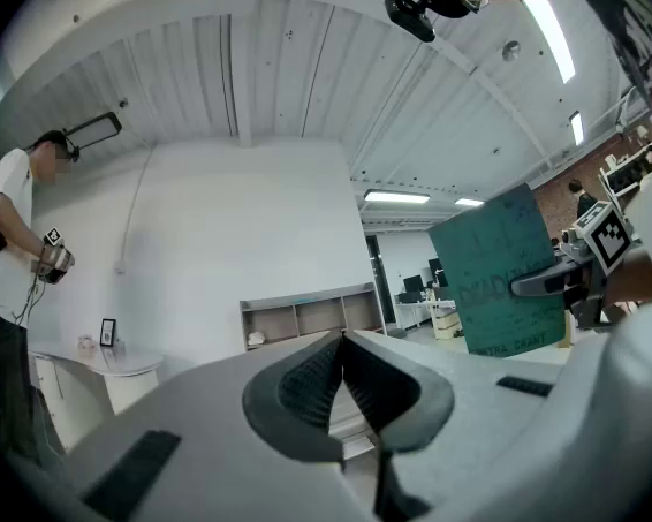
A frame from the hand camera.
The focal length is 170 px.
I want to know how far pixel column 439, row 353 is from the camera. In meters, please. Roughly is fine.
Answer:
Roughly 0.07 m.
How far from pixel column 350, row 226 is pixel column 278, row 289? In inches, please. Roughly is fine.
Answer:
Somewhere around 30 in.
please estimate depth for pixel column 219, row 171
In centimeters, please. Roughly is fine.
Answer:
Depth: 124 cm.
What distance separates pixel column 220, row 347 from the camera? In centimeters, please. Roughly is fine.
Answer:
Its depth is about 97 cm.
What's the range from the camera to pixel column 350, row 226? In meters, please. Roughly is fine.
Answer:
Roughly 1.41 m.
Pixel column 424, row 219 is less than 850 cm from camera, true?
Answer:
yes
